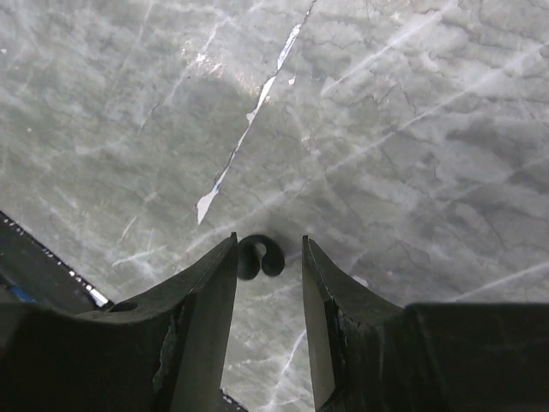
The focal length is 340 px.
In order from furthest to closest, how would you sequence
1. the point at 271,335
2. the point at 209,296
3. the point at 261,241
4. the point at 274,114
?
the point at 271,335 > the point at 261,241 > the point at 274,114 > the point at 209,296

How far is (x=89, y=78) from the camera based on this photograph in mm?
177

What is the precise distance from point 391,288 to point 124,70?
16.8 centimetres

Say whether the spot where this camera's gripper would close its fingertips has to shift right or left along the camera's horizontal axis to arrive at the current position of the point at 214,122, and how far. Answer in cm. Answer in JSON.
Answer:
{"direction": "left", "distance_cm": 2.6}

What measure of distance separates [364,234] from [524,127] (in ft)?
0.237

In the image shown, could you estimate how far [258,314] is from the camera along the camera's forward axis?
192 millimetres

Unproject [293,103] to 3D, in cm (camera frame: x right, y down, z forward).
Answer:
(0.6, -4.3, 14.4)

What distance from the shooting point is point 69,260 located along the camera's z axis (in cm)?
23.8

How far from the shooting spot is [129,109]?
175 millimetres

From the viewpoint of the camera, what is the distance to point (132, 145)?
0.599 feet

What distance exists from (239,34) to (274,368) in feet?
0.597

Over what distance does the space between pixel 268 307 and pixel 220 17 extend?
5.73 inches

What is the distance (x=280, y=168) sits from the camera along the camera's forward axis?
15.6 cm

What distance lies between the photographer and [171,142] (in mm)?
173

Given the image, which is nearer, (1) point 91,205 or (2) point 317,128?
(2) point 317,128

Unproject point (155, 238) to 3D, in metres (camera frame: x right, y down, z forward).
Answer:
(-0.074, 0.020, 0.200)

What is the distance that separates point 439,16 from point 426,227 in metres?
0.079

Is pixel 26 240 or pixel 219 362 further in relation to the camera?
pixel 26 240

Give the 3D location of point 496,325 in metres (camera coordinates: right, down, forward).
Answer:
(0.021, 0.012, 0.033)

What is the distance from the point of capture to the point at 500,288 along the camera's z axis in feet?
0.460

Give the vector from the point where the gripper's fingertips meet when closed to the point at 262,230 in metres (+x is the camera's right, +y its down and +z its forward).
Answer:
(-0.004, -0.005, 0.022)

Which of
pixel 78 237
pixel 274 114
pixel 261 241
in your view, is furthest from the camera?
pixel 78 237

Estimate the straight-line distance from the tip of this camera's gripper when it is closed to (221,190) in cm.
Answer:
4.2

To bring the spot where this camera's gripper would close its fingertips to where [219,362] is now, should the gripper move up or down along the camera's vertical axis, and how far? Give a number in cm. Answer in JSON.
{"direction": "down", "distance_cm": 3.4}

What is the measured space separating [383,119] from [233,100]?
6.7 centimetres

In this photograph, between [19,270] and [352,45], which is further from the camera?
[19,270]

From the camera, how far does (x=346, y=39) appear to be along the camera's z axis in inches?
5.05
